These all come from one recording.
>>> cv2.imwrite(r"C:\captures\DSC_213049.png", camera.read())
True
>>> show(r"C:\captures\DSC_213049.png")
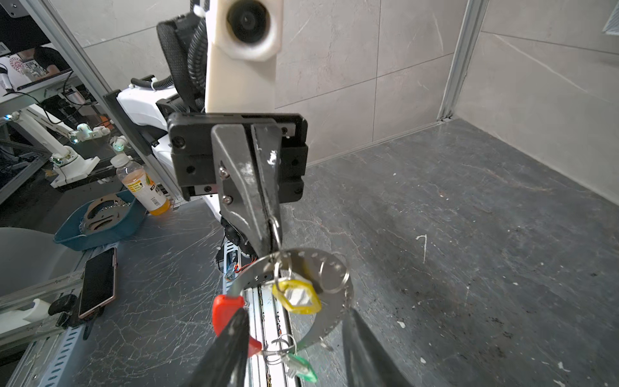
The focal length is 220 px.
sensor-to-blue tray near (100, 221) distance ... 69.4cm
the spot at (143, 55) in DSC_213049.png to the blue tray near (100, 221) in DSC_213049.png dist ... 50.1cm
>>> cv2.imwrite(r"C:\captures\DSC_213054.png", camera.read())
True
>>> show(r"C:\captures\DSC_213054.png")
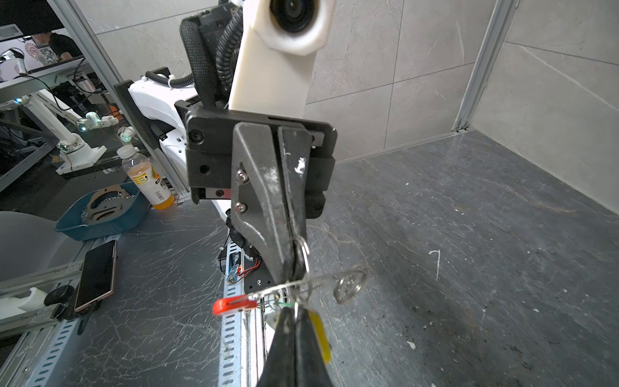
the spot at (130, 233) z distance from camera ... 64.2cm
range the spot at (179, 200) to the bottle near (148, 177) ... 11.7cm
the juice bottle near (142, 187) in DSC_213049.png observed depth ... 64.2cm
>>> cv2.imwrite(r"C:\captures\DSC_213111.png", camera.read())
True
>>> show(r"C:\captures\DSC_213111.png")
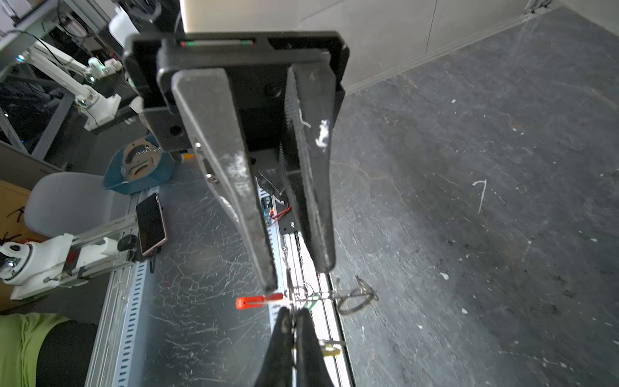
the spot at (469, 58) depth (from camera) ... 54.9cm
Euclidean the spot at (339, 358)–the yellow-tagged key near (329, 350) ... 0.4cm
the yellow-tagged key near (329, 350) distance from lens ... 6.8cm
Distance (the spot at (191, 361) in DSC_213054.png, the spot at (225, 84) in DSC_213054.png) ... 44.4cm
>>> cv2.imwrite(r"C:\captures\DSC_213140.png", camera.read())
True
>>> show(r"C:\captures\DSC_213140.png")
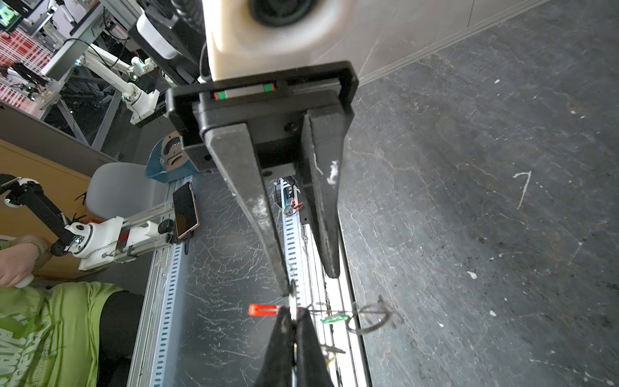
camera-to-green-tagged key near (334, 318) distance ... 39.9cm
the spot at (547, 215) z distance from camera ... 33.8cm
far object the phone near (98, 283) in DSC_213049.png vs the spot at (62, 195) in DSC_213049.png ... the spot at (62, 195) in DSC_213049.png
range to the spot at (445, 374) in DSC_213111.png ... 32.1cm
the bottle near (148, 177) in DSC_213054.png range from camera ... 62.6cm
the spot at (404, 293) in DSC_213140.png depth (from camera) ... 37.5cm
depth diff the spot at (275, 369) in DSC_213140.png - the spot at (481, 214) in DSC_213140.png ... -31.2cm
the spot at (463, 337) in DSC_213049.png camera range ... 35.1cm
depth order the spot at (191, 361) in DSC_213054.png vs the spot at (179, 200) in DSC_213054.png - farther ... the spot at (179, 200) in DSC_213054.png
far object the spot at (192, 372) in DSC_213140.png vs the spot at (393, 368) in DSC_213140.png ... the spot at (192, 372) in DSC_213140.png
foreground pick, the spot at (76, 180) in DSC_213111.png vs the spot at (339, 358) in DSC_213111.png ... the spot at (339, 358) in DSC_213111.png
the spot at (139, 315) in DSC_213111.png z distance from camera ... 51.7cm
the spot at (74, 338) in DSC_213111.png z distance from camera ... 59.0cm
